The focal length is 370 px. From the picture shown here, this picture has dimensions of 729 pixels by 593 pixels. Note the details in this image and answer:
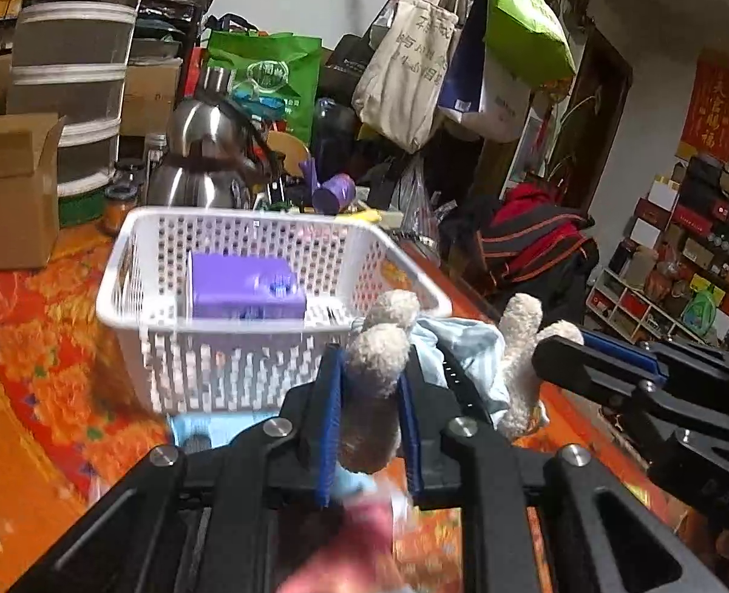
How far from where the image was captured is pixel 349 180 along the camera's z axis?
755 mm

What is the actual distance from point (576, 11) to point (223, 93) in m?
2.453

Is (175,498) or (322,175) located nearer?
(175,498)

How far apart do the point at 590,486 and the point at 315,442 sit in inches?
2.34

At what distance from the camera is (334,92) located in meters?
1.149

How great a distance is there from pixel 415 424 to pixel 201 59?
1.284m

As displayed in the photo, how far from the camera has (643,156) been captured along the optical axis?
7.441ft

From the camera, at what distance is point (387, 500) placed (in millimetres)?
267

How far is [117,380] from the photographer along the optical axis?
0.307m

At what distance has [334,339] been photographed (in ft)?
0.962

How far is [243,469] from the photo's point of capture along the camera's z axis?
6.9cm

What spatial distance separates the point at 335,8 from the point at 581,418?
5.185 feet

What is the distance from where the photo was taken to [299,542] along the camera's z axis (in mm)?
214

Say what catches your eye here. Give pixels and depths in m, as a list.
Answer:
- purple box (244, 293): 0.356 m
- white perforated plastic basket (232, 354): 0.266 m

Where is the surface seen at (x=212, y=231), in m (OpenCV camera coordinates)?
(-0.178, -0.073, 0.407)

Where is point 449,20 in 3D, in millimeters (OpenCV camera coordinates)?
(207, -658, 700)

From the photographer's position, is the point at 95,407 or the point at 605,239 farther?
the point at 605,239
